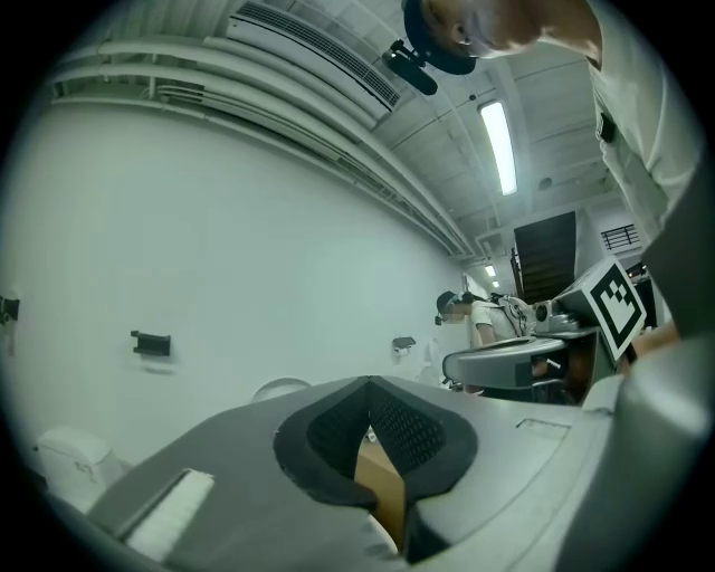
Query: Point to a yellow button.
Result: Not in this picture
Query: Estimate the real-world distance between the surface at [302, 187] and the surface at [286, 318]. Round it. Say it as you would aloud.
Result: Ninety-eight centimetres
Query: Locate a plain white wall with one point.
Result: [222, 246]
